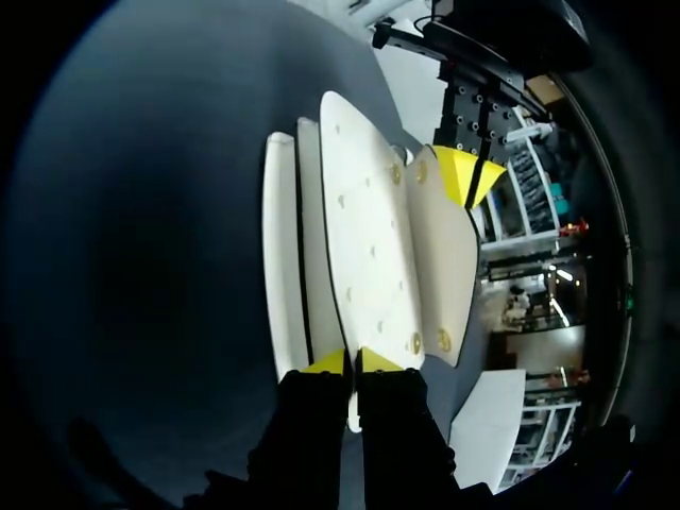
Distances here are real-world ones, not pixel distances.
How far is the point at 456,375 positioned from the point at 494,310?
3761 millimetres

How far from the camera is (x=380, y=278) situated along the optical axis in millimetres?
139

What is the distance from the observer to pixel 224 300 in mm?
114

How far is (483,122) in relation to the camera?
112 millimetres

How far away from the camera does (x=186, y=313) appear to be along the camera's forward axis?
9.5cm

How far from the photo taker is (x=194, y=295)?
0.331 feet

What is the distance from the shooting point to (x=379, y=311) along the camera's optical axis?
133mm

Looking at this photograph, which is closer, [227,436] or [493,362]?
[227,436]

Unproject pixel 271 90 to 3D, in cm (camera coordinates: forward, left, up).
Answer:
(15.4, 7.5, 16.1)

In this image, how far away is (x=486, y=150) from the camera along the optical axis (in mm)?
121

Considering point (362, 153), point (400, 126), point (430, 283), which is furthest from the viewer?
point (400, 126)

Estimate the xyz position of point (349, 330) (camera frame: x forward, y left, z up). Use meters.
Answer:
(0.107, 0.001, -0.033)

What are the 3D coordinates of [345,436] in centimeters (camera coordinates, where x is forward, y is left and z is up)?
(15.5, 0.5, -15.1)

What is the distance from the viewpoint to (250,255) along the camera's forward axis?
0.13 metres

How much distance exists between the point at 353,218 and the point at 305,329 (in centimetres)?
7.4

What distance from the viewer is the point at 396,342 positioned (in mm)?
146

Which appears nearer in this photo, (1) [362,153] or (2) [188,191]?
(2) [188,191]

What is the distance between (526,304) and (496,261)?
1607 millimetres

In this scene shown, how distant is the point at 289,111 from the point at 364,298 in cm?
17.9

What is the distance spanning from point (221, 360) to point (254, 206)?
9.9 centimetres

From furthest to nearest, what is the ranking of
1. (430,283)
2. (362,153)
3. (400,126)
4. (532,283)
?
(532,283)
(400,126)
(430,283)
(362,153)

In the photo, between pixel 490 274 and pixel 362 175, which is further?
pixel 490 274

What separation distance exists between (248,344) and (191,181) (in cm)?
10.6
